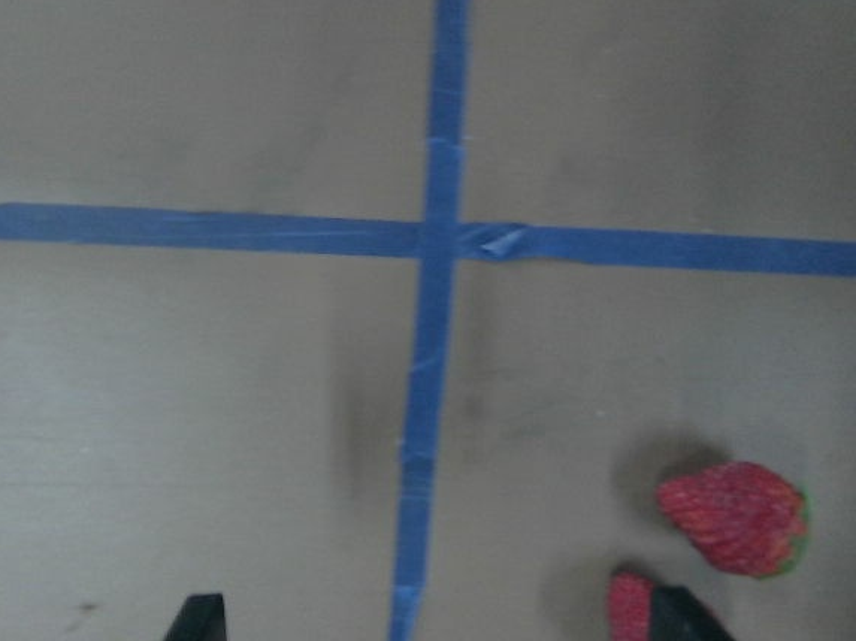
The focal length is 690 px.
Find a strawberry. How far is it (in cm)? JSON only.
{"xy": [741, 514], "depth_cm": 18.3}
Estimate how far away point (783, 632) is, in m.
0.218
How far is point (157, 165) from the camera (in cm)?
18.5
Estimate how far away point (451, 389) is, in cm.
19.9
